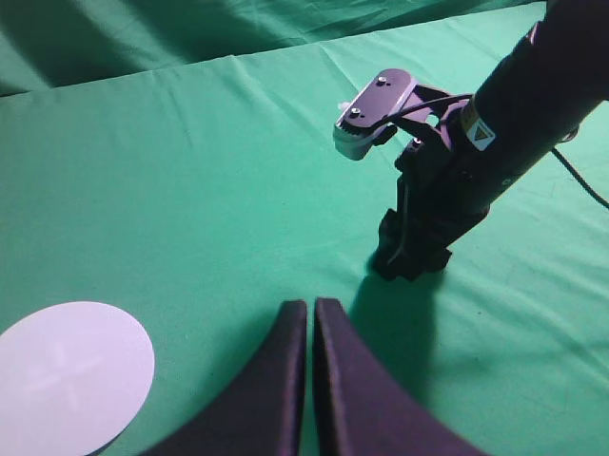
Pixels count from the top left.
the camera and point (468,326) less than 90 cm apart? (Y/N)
Y

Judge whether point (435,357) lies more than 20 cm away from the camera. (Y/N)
Y

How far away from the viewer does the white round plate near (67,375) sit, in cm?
Somewhere near 33.7 cm.

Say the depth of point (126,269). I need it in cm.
41.1 cm or so.

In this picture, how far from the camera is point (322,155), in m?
0.522 m or so.

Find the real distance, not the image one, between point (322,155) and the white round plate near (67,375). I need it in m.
Around 0.320 m, point to point.

